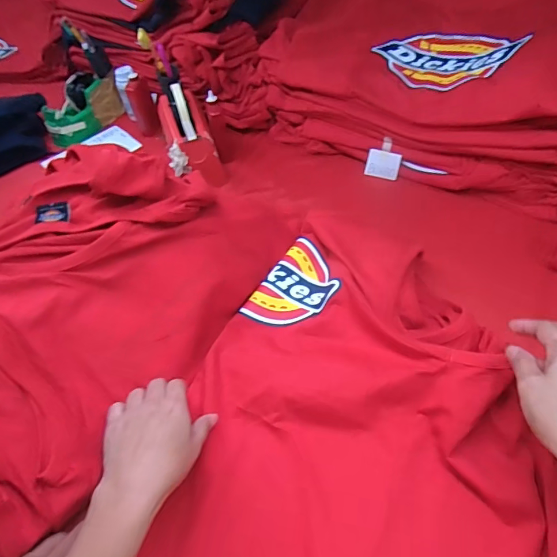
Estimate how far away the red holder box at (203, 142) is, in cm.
71.3
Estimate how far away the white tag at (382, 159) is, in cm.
69.7
